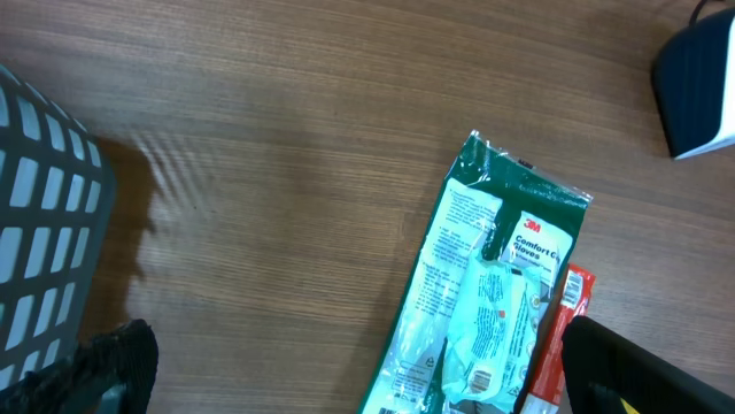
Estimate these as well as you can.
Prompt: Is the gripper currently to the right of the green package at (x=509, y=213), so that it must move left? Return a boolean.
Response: false

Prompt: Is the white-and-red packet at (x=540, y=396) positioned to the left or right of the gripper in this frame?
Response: right

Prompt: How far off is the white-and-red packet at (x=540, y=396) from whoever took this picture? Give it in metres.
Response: 0.318

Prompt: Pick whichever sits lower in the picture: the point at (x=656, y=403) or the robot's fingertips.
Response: the point at (x=656, y=403)

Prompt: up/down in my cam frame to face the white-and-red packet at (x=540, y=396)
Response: down

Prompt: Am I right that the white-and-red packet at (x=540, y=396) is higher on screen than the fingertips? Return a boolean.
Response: false

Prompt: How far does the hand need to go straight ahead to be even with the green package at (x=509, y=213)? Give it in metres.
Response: 0.220

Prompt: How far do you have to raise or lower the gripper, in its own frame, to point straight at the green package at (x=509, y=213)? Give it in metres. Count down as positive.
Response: 0.075

